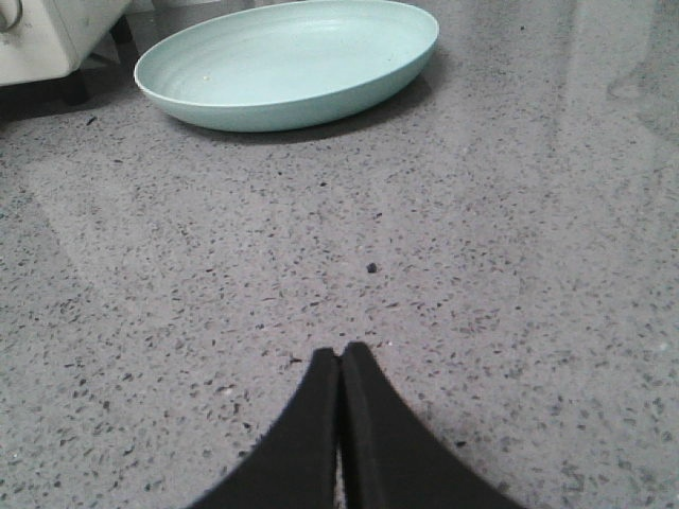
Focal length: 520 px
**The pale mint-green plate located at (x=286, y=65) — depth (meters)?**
0.384 m.

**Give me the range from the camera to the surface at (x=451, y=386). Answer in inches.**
6.2 in.

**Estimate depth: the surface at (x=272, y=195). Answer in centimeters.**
25.3 cm.

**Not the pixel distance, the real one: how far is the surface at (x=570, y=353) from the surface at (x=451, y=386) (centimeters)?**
3.9 cm.

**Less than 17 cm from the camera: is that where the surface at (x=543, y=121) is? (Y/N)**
N.

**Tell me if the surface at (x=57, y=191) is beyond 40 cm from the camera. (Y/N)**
N.

